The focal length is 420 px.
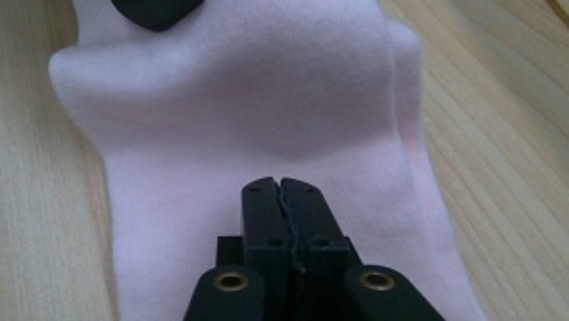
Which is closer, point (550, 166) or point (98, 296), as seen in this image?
point (98, 296)

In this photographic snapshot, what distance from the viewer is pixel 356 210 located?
0.102 meters

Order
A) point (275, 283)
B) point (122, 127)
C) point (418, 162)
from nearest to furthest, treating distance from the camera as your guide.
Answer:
point (275, 283) < point (122, 127) < point (418, 162)

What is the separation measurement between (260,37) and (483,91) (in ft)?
0.305

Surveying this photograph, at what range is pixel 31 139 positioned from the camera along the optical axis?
0.385 feet

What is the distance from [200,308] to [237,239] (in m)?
0.025

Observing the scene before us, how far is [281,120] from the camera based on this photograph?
3.89 inches

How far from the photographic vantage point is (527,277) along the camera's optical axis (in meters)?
0.121

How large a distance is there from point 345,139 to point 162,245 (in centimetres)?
5.0

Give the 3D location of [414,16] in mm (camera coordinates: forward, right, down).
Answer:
(167, 48, -54)

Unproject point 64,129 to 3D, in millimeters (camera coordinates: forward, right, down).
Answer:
(121, -67, -9)

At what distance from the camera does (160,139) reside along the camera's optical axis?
0.100 m

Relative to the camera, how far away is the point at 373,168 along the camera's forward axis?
4.13 inches

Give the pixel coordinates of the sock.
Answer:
(258,98)

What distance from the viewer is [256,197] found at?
0.088 m

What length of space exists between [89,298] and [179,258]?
29mm

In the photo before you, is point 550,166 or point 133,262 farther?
point 550,166

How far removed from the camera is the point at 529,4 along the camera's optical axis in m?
0.179
